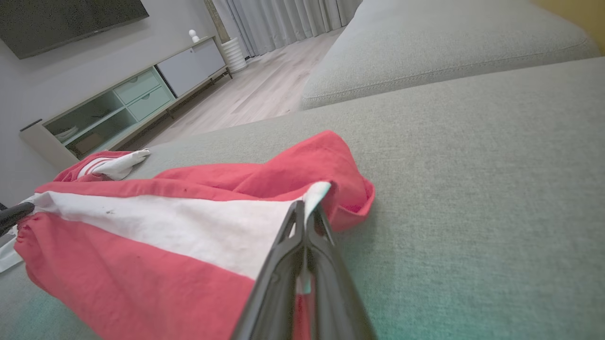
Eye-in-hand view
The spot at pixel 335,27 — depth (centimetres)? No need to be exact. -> 307 cm.
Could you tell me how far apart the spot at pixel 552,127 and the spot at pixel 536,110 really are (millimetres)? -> 28 mm.
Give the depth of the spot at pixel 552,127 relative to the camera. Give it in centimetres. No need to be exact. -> 17 cm.
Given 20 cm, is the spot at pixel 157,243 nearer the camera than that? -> Yes.
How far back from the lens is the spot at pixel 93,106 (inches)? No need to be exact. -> 71 in.
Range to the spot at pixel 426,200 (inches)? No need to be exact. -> 6 in.
